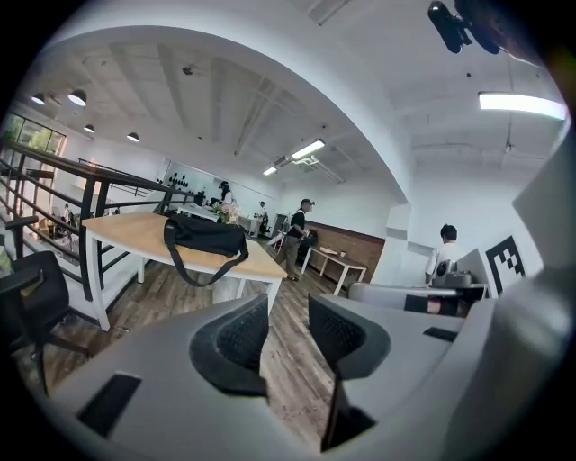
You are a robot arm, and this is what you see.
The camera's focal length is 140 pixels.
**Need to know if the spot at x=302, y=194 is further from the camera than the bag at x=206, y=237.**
Yes

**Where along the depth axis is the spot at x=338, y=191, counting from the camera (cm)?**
375.7

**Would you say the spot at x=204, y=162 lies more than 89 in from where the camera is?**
Yes

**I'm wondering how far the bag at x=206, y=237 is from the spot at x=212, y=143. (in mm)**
6318

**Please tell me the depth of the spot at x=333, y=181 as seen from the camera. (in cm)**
386.9

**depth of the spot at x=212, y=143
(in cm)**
492.6

